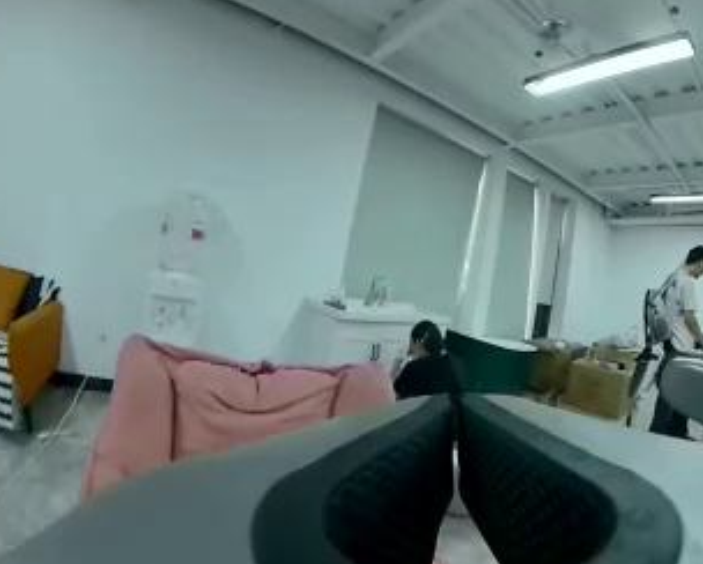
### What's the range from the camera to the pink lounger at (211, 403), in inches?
33.3

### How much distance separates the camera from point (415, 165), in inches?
133.7

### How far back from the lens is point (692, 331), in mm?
2085

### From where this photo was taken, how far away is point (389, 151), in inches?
127.3

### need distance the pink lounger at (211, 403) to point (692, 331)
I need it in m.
3.352

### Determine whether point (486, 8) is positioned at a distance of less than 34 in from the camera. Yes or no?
No.

